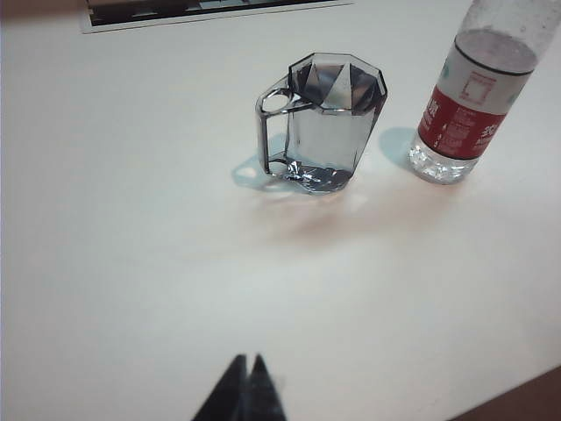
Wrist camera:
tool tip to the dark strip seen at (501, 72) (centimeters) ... 30.5
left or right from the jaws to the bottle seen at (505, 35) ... right
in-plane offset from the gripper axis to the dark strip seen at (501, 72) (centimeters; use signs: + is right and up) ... [+16.9, +2.5]
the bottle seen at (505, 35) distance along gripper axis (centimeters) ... 25.3
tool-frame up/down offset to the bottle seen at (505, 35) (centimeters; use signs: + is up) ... +5.1
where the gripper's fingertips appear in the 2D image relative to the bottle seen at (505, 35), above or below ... below
